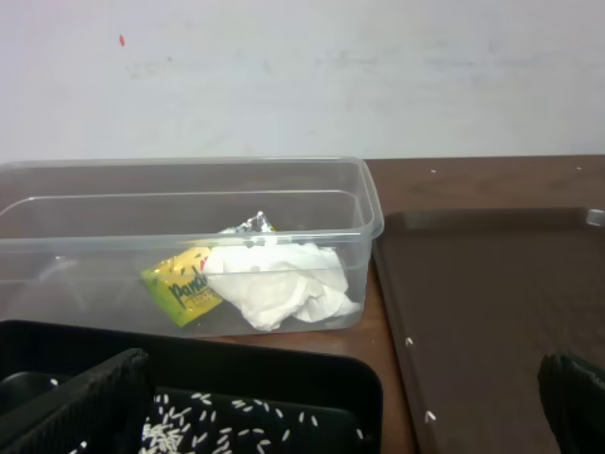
<question>Tell me whether the black tray seen at column 4, row 361 is left or right of the end effector.</question>
<answer>Left.</answer>
<question>How much more forward travel do the fingers need to be level with the black tray seen at column 4, row 361 (cm)?</question>
<answer>13.5 cm.</answer>
